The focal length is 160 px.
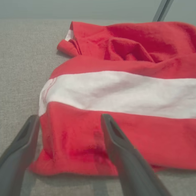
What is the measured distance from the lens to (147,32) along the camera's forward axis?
206 mm

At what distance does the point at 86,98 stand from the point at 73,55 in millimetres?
92

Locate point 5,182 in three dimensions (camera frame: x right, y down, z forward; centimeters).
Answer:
(-3.7, 3.4, 5.5)

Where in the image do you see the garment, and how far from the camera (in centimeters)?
(155, 139), 13.5 centimeters

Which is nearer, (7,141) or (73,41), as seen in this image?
(7,141)

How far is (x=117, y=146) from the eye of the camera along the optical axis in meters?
0.081

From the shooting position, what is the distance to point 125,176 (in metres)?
0.071

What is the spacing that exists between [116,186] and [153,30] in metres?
0.180

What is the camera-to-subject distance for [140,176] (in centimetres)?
6.6

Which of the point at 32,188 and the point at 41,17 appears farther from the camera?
the point at 41,17

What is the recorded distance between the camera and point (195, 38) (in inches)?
7.43

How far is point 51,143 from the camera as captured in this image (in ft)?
0.352

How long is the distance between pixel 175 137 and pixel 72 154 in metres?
0.090

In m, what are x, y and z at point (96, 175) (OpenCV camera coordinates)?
(-0.001, 0.061, 0.119)

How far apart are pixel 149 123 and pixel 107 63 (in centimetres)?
6.6

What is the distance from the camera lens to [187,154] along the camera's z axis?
0.441 feet

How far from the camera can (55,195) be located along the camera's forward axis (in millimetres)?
103

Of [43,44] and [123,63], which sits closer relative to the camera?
[123,63]
